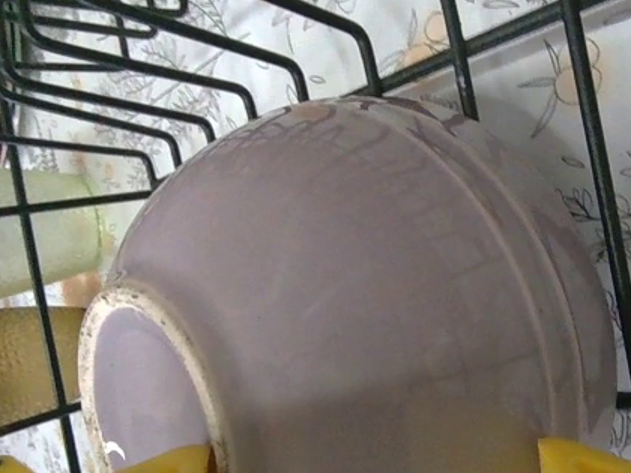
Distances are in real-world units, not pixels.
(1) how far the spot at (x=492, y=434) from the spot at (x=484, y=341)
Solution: ~1.4 centimeters
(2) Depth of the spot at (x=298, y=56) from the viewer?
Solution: The camera is 20.2 centimeters from the spot at (x=298, y=56).
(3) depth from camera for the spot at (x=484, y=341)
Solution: Maybe 8.6 centimeters.
